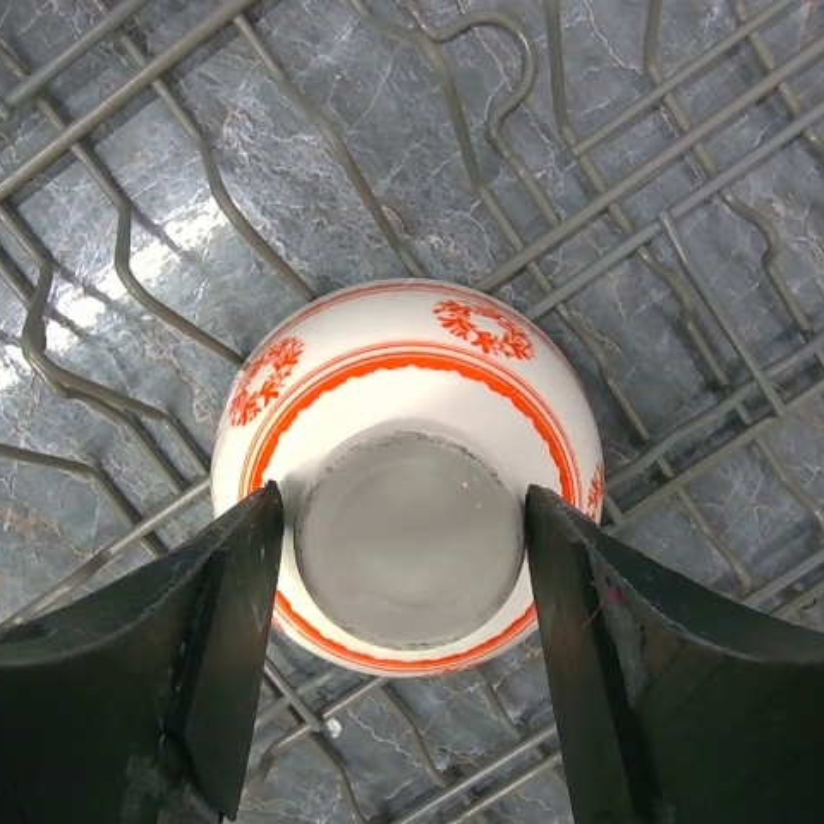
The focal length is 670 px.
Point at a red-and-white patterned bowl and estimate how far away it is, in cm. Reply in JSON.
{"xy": [405, 407], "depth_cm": 14.6}
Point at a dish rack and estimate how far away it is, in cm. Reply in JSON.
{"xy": [714, 189], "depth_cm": 19.6}
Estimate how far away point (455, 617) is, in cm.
14.1
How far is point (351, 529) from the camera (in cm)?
13.9
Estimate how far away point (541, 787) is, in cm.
23.0
